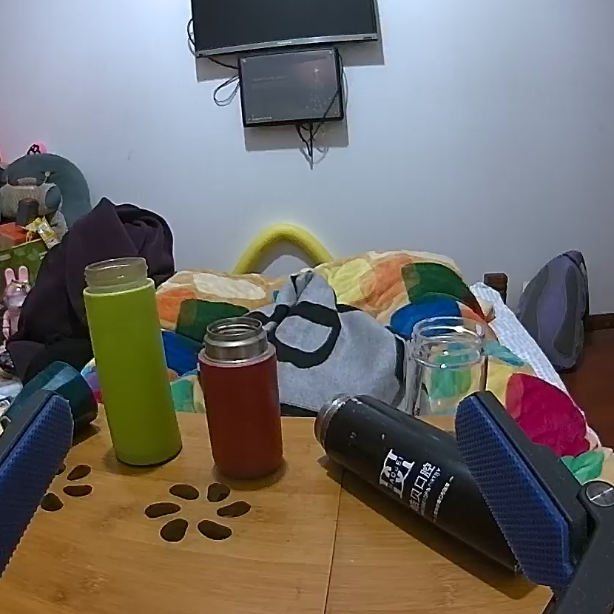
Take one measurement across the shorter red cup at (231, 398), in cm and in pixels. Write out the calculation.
Physical size ~ 5.7 cm
Edge pixels: (205, 401), (278, 395)
Size in pixels = sqrt((278 - 205)**2 + (401 - 395)**2) = 73 px
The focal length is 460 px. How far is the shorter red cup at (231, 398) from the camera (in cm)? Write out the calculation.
Distance = focal length * physical size / size in pixels = 460 * 5.7 / 73 = 35.9 cm
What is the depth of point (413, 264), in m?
1.030
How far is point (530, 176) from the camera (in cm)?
165.7
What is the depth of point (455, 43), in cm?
157.7
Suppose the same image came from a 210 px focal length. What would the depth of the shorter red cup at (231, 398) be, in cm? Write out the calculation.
Distance = focal length * physical size / size in pixels = 210 * 5.7 / 73 = 16.4 cm
